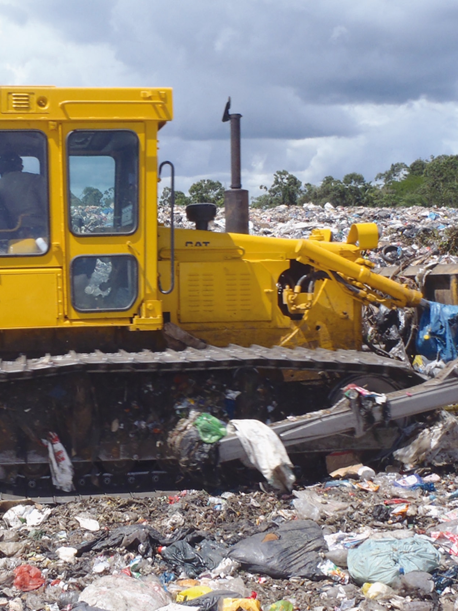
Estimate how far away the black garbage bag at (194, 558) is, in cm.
357.2
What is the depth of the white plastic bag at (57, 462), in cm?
448.8
